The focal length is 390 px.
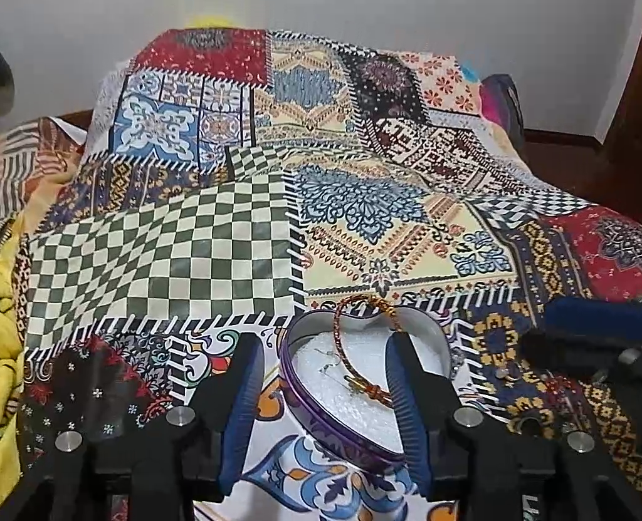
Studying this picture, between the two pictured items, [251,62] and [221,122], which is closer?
[221,122]

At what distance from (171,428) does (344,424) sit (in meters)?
0.122

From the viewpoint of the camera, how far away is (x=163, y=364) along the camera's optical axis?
221 millimetres

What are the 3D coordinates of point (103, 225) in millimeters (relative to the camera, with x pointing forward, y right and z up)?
(306, -196, 30)

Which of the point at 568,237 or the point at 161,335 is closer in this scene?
the point at 161,335

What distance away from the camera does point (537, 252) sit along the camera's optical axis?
303 mm

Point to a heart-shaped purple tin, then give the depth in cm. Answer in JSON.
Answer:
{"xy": [299, 395], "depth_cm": 19.4}

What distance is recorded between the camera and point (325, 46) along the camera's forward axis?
68.9 centimetres

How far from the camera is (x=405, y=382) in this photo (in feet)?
0.320

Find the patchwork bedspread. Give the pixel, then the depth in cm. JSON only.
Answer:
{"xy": [224, 244], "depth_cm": 27.1}

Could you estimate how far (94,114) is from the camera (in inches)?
20.05

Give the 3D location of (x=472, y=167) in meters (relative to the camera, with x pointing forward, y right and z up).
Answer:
(0.567, 0.240, 0.147)

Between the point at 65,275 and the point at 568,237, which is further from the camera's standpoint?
the point at 568,237

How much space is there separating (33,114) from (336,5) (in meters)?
1.304

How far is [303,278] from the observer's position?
0.900ft

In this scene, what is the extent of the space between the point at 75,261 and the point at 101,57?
1288 millimetres

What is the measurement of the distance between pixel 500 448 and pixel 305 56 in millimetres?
729

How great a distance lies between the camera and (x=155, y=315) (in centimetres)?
23.9

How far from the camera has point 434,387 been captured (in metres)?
0.092
